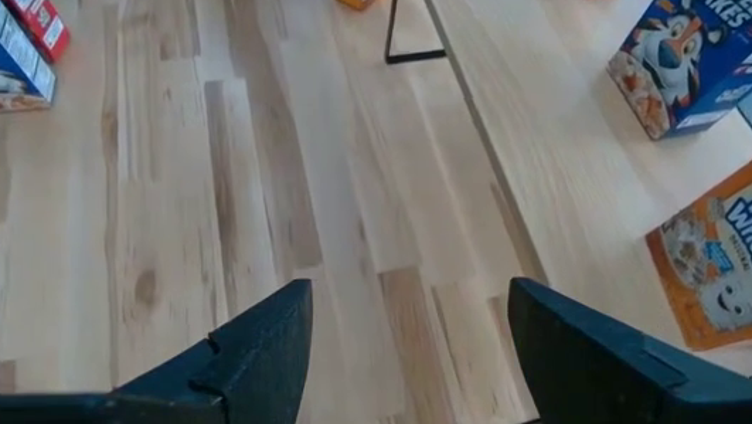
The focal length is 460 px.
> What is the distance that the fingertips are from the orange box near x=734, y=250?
19.7 centimetres.
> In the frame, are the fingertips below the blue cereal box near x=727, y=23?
Yes.
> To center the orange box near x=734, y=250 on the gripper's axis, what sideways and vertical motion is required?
Right 16.3 centimetres; down 3.6 centimetres.
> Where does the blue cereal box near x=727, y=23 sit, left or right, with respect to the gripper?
Right.
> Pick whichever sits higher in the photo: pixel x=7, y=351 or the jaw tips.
The jaw tips.
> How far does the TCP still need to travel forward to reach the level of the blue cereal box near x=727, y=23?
17.7 centimetres.
